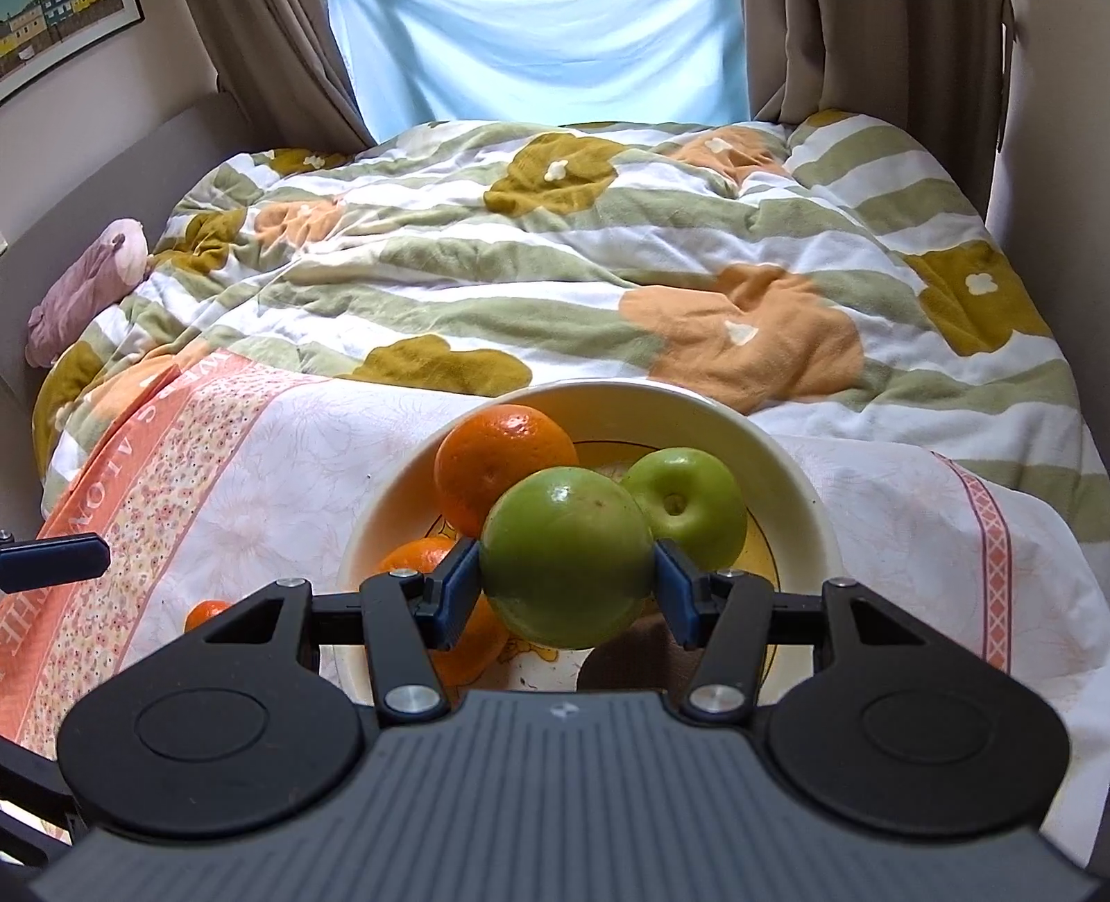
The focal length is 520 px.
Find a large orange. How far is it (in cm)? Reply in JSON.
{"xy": [506, 443], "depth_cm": 20.3}
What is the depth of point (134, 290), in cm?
85.3
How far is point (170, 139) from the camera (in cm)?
100.5
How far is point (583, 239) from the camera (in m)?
0.71
